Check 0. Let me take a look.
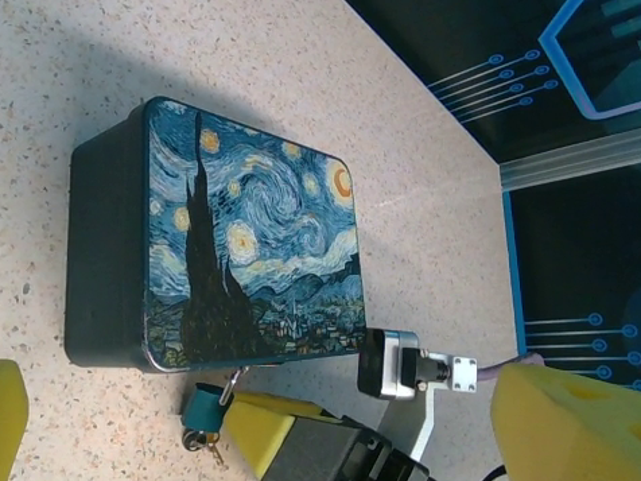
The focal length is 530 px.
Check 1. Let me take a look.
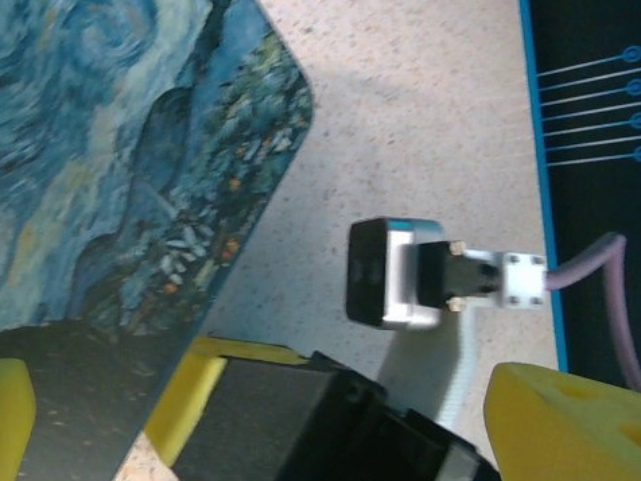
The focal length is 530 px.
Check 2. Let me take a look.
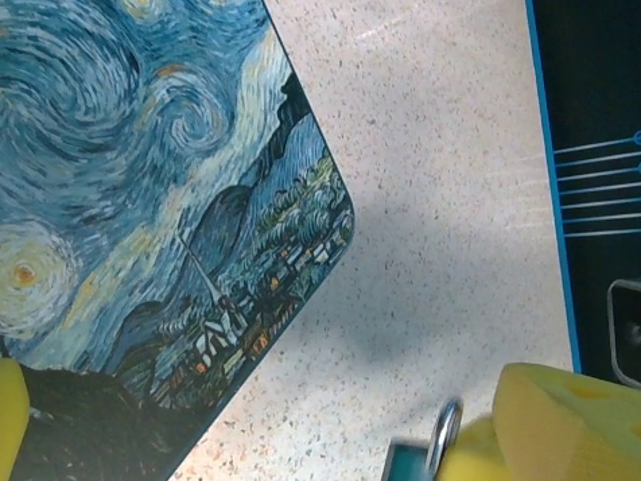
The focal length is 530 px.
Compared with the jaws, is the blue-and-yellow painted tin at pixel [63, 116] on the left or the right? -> left
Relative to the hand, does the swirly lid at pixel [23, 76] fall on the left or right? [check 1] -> left
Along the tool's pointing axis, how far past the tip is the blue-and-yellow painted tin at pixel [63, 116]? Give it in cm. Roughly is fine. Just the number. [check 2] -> 4
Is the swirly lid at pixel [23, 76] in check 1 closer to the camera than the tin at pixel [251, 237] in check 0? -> Yes.
